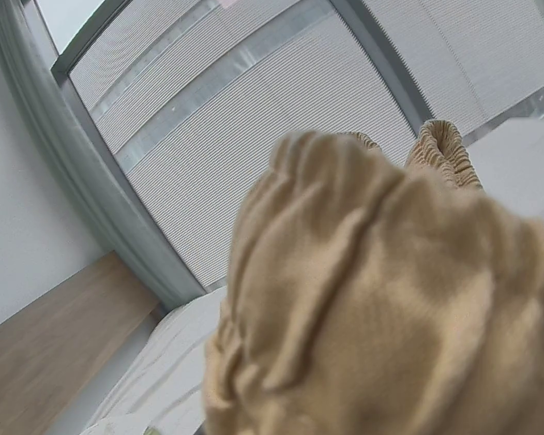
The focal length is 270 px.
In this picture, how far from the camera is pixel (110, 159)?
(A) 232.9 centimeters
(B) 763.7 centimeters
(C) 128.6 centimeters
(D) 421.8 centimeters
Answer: C
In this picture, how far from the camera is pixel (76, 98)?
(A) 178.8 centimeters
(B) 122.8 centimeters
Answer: B
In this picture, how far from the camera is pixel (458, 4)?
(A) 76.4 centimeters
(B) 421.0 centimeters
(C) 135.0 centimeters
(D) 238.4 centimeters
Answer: A
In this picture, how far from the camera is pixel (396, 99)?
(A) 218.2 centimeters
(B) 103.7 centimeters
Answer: B
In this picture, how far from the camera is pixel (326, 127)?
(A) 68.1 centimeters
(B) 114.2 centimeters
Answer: B
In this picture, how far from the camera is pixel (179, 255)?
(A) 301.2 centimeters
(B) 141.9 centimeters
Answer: B
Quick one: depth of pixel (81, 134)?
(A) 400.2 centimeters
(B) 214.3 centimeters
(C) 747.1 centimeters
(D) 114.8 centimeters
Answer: D
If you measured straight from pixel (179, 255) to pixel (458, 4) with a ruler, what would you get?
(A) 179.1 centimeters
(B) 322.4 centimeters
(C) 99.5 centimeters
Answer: A
